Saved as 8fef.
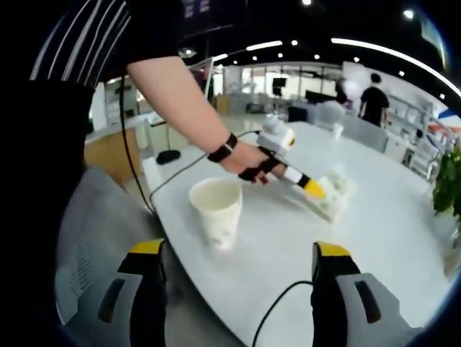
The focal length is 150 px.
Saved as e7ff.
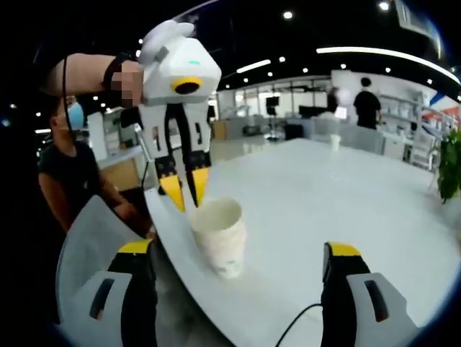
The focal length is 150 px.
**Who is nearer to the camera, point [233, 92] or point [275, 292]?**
Point [275, 292]

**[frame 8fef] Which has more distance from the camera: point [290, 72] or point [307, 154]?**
Point [290, 72]

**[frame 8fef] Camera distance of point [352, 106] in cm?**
204 centimeters

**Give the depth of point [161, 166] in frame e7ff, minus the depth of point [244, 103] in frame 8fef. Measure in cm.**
-466 centimeters

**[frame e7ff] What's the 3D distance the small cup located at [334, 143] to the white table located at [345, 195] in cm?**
60 centimeters

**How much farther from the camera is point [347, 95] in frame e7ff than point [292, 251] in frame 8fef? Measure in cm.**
187 centimeters

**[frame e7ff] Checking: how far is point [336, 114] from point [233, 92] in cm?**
436 centimeters

